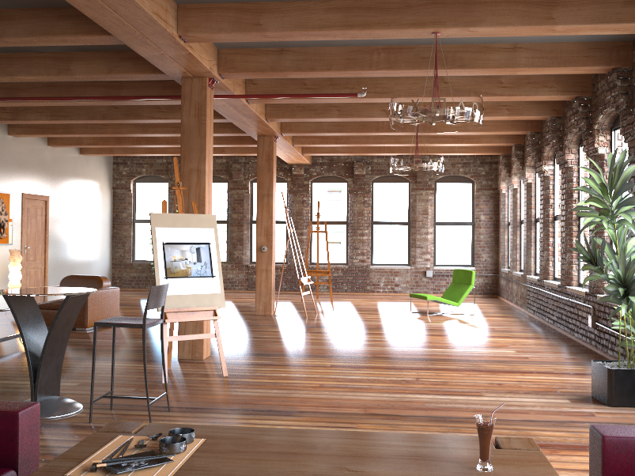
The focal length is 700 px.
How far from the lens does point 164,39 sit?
618 cm

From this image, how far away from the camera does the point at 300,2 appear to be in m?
6.03

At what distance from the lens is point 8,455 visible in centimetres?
296

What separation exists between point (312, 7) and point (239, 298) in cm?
996

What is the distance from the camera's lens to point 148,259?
684 inches

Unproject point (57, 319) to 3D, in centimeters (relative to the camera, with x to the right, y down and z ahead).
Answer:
(-192, 60, 517)

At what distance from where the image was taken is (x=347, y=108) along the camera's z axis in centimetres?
1039

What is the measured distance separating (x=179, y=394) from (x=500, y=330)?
19.2ft

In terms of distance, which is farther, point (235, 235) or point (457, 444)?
point (235, 235)

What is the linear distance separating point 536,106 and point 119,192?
10844 millimetres

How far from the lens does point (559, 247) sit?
1110 cm

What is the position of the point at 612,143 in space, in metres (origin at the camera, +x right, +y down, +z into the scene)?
(3.55, -1.14, 8.43)

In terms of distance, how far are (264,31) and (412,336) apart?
5.08 meters

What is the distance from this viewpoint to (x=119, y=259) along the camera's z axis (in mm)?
17294

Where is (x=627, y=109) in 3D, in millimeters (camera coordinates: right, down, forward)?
(3180, -1319, 7178)

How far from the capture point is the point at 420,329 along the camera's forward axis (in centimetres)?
1040

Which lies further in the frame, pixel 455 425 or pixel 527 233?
pixel 527 233

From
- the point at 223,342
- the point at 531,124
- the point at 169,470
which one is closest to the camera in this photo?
the point at 169,470

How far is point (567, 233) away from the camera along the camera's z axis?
10.0 m

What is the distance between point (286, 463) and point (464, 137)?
11337 millimetres

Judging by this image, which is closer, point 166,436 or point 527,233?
point 166,436

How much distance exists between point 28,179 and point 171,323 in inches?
301

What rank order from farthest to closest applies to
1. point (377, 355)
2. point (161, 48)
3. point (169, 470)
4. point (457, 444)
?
1. point (377, 355)
2. point (161, 48)
3. point (457, 444)
4. point (169, 470)
